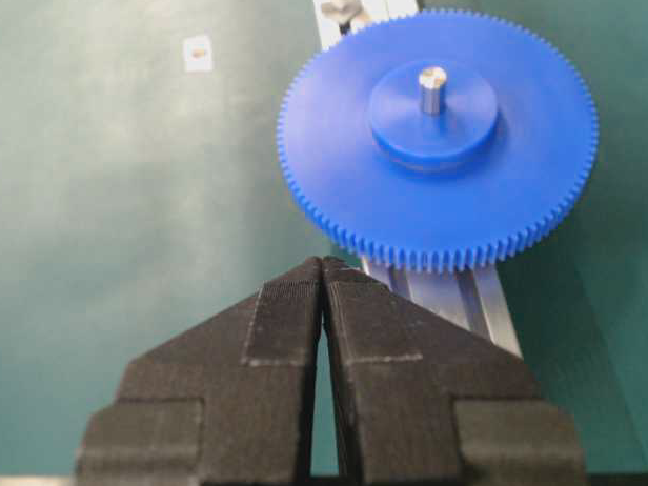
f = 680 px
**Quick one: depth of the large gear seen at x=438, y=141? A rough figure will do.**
30 cm

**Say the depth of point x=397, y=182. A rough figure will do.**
30 cm

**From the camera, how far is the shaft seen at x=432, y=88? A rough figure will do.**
29 cm

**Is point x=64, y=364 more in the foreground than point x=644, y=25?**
yes

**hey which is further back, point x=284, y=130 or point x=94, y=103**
point x=94, y=103

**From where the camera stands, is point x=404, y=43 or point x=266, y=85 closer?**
point x=404, y=43

